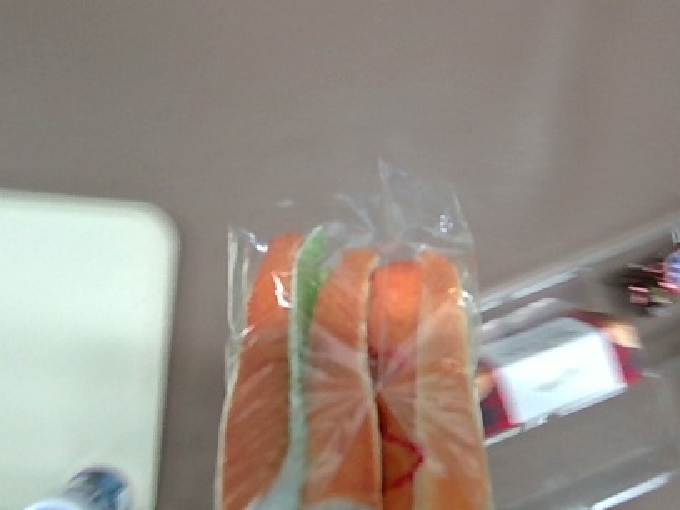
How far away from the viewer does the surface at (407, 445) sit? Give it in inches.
The surface at (407, 445) sits about 3.8 in away.
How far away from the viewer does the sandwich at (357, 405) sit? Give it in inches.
The sandwich at (357, 405) sits about 3.9 in away.
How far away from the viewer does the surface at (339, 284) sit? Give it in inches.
The surface at (339, 284) sits about 4.7 in away.
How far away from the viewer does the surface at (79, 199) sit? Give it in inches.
The surface at (79, 199) sits about 20.8 in away.
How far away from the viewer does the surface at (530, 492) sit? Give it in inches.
The surface at (530, 492) sits about 19.9 in away.
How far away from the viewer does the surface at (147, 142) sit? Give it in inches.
The surface at (147, 142) sits about 20.8 in away.
